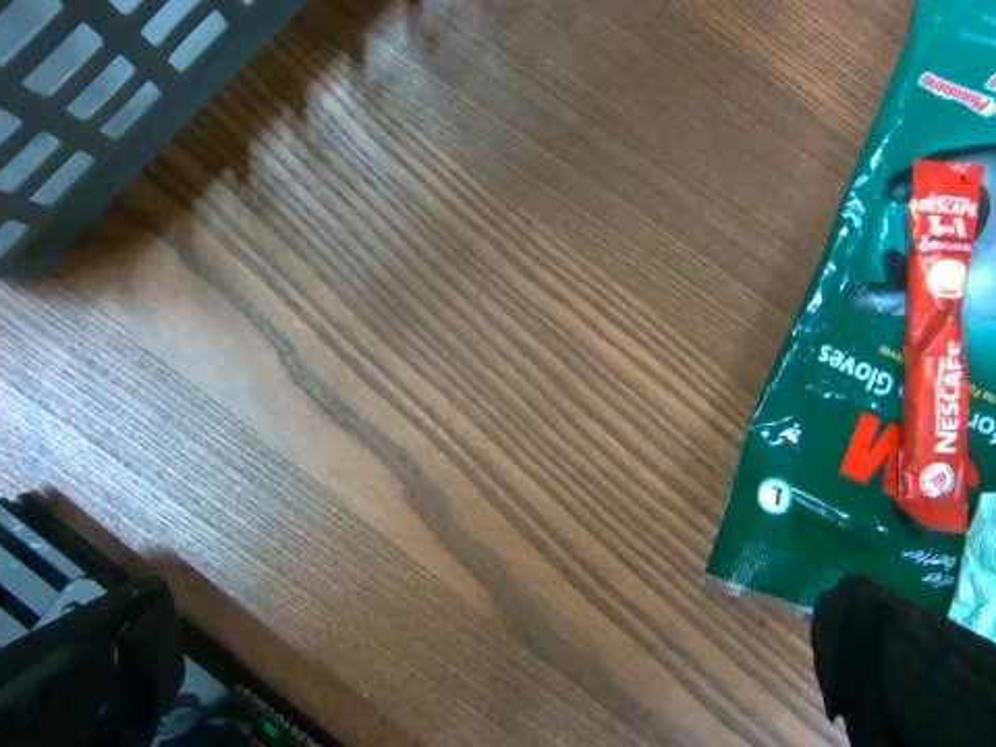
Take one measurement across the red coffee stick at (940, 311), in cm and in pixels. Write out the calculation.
Real span ≈ 15.4 cm
Edges: (931, 529), (947, 164)
Span in pixels = sqrt((947 - 931)^2 + (529 - 164)^2) = 365 px
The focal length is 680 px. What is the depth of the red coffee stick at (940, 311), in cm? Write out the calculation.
Depth = focal length * real span / span in pixels = 680 * 15.4 / 365 = 28.7 cm
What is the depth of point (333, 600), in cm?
29.5
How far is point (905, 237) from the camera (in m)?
0.283
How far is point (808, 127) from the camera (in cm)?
30.5
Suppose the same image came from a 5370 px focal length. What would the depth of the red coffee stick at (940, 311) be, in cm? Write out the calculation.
Depth = focal length * real span / span in pixels = 5370 * 15.4 / 365 = 226.6 cm
